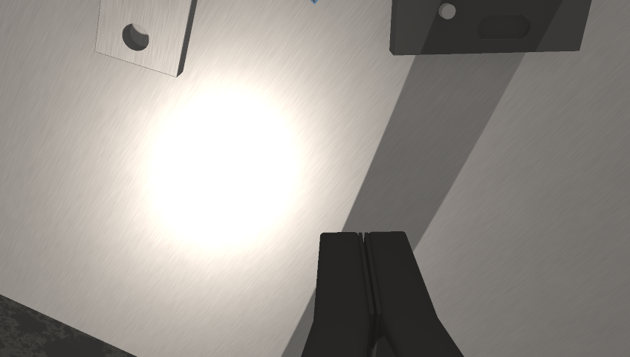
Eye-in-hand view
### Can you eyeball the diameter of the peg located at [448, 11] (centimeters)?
1.0

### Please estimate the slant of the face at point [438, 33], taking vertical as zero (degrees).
90

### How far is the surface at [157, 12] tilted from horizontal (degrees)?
0

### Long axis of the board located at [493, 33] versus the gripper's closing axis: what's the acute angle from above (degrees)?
1

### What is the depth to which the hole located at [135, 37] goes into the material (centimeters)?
1.7

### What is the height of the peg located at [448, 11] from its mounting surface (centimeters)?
0.9

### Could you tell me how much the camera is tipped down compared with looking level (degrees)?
63

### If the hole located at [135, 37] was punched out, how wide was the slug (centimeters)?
2.0

